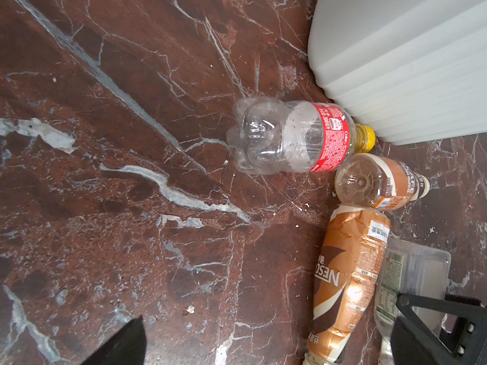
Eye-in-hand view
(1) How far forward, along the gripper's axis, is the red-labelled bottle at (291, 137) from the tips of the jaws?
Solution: Around 13.9 cm forward.
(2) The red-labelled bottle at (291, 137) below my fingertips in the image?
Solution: No.
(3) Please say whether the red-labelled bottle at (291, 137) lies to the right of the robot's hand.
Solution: yes
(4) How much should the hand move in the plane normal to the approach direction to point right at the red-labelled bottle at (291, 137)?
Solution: Shift 2.1 cm right and 2.8 cm up.
